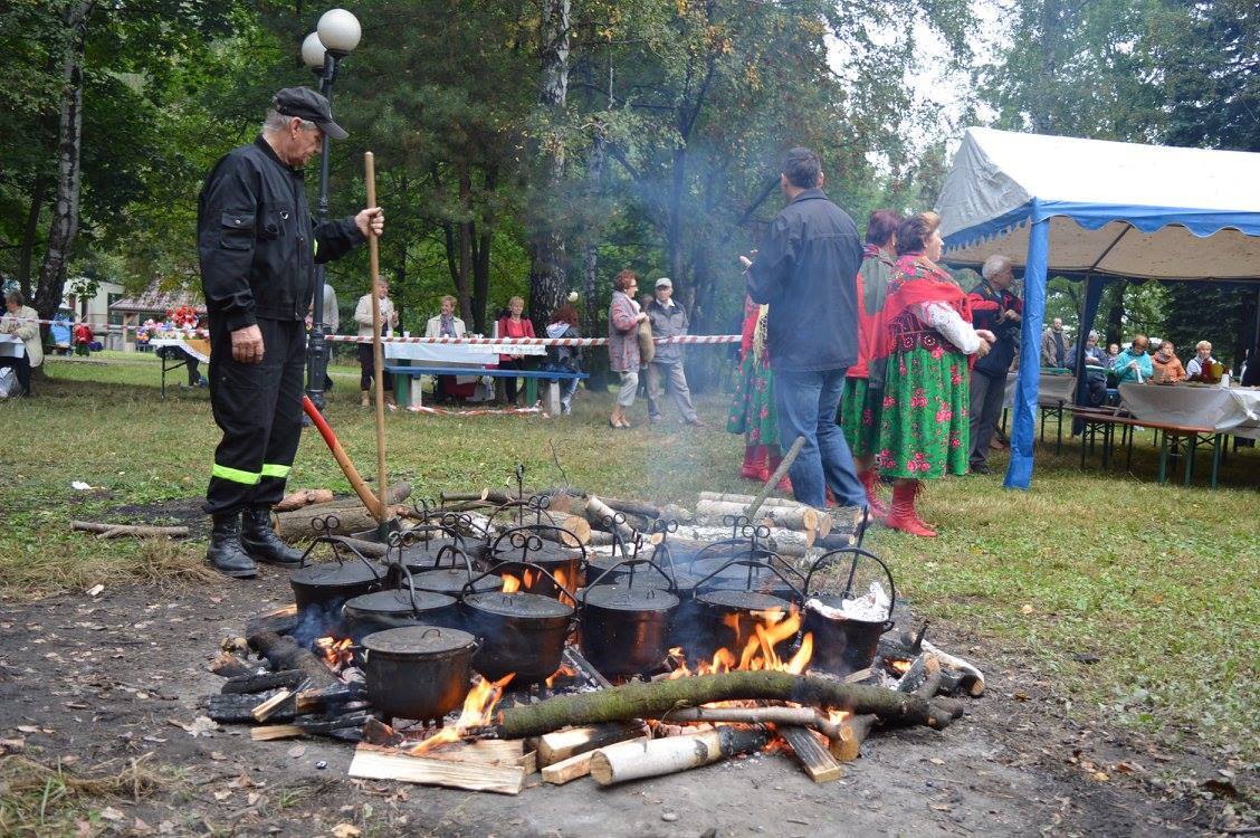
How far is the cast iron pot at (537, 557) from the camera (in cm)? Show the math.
Edges: (490, 561), (585, 561)
Actual size ~ 37.3 cm
Size in pixels = 585 - 490 = 95 px
Focal length ~ 970 px
Depth = focal length * actual size / size in pixels = 970 * 37.3 / 95 = 380.9 cm
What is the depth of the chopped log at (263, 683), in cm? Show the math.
Edges: (221, 688), (307, 676)
Actual size ~ 27.9 cm
Size in pixels = sqrt((307 - 221)**2 + (688 - 676)**2) = 87 px
Depth = focal length * actual size / size in pixels = 970 * 27.9 / 87 = 311.1 cm
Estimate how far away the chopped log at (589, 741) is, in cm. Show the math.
Edges: (535, 757), (642, 723)
Actual size ~ 31.6 cm
Size in pixels = sqrt((642 - 535)**2 + (757 - 723)**2) = 112 px
Depth = focal length * actual size / size in pixels = 970 * 31.6 / 112 = 273.7 cm
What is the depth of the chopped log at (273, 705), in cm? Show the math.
Edges: (254, 719), (287, 689)
Actual size ~ 13.3 cm
Size in pixels = sqrt((287 - 254)**2 + (719 - 689)**2) = 45 px
Depth = focal length * actual size / size in pixels = 970 * 13.3 / 45 = 286.7 cm
